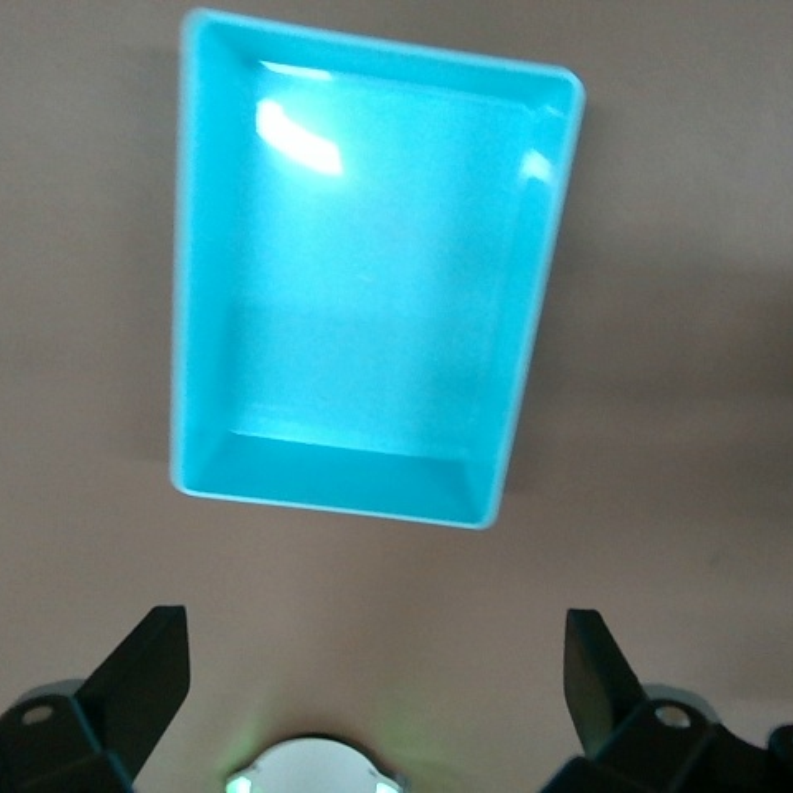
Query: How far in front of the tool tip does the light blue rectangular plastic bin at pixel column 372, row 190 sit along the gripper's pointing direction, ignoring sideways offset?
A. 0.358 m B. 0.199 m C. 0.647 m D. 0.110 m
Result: A.
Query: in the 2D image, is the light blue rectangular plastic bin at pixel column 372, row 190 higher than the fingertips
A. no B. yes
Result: B.
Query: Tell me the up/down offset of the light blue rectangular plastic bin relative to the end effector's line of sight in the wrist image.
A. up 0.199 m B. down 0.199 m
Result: A.
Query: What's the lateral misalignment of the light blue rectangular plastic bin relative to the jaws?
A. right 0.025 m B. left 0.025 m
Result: B.
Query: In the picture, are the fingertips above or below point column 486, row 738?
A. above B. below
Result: A.
